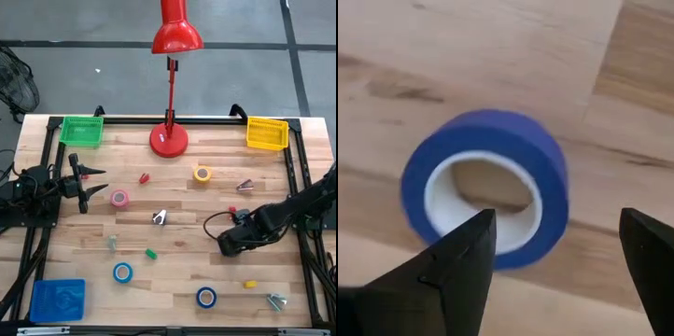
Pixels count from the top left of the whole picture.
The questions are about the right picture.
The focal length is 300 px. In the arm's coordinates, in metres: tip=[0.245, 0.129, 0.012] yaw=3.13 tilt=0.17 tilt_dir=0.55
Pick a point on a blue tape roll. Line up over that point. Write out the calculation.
Blue tape roll: pixel (487, 188)
Spot straight below the gripper: (563, 210)
Offset right in the image ~ -0.036 m
Offset up in the image ~ -0.004 m
Image right, in the arm's axes = (cos(yaw), sin(yaw)) = (cos(3.13), sin(3.13)) = (-1.000, 0.012)
Image up, in the arm's axes = (-sin(yaw), cos(yaw)) = (-0.012, -1.000)
Move = offset right * image right + offset up * image up = -0.036 * (-1.000, 0.012) + (-0.004) * (-0.012, -1.000) = (0.036, 0.004) m
New position = tip + move = (0.245, 0.129) + (0.036, 0.004) = (0.281, 0.133) m
Distance to move = sqrt(0.036**2 + 0.004**2) = 0.036 m
Lined up before the move (within 0.02 m)? 0.036 >= 0.02, so no
